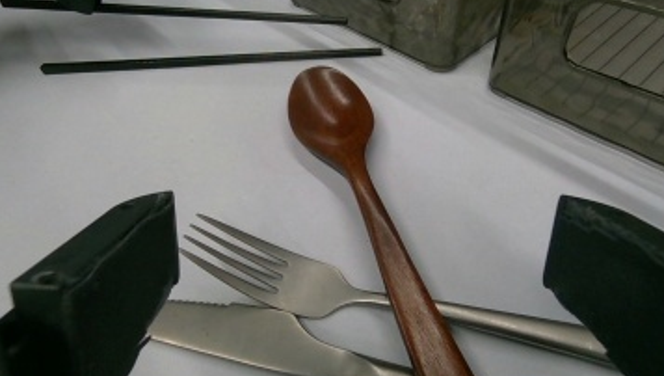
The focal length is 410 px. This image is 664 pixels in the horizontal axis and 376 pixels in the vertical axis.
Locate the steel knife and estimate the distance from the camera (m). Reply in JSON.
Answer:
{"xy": [270, 345], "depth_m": 0.140}

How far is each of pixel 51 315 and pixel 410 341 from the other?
0.102m

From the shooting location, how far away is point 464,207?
0.562 ft

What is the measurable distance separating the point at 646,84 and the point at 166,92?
0.878 feet

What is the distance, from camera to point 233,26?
0.294m

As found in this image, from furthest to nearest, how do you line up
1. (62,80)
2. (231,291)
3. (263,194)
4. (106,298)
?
(62,80) > (263,194) > (231,291) > (106,298)

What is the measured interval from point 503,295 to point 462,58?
0.144m

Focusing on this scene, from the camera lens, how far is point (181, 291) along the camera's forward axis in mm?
159

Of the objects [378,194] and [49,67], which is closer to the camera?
[378,194]

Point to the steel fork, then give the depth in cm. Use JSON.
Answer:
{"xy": [298, 280], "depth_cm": 15.7}

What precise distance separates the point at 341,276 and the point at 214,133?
0.112 meters

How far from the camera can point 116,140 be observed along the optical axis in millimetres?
224

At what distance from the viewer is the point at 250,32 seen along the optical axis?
286 millimetres

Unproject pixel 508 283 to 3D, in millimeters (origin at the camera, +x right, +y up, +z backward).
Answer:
(63, -34, -148)

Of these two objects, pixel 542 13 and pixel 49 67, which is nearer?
pixel 542 13

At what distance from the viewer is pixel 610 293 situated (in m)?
0.075

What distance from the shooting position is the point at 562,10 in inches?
6.60

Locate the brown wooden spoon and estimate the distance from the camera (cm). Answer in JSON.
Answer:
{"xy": [363, 177], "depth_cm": 17.0}

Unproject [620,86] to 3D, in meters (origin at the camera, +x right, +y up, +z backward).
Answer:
(0.119, 0.042, -0.169)

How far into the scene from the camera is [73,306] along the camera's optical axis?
5.5cm
